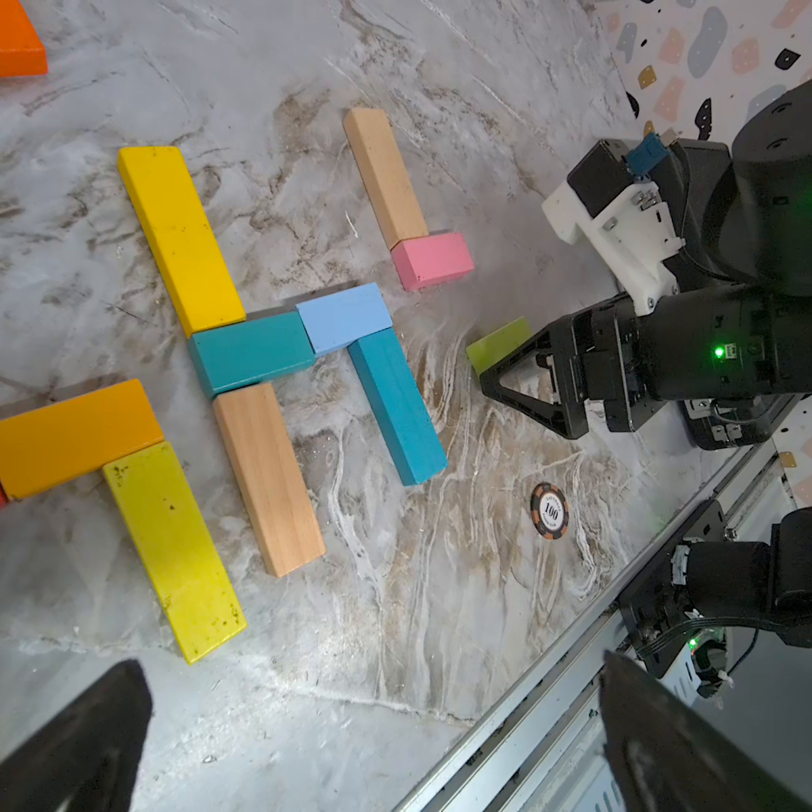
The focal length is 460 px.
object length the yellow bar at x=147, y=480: 8.8 centimeters
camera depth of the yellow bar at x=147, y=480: 20.1 centimeters
